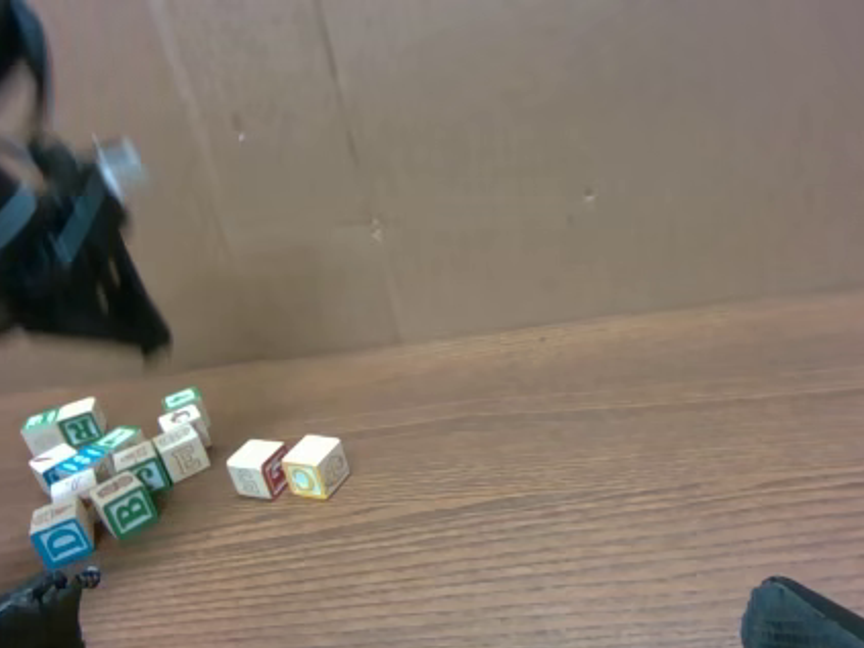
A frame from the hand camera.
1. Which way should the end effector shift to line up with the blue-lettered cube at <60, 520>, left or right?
left
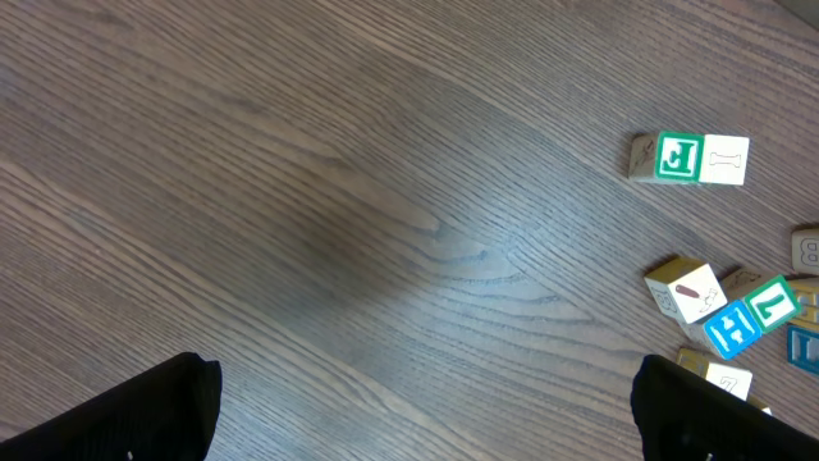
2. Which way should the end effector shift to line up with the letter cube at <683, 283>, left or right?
right
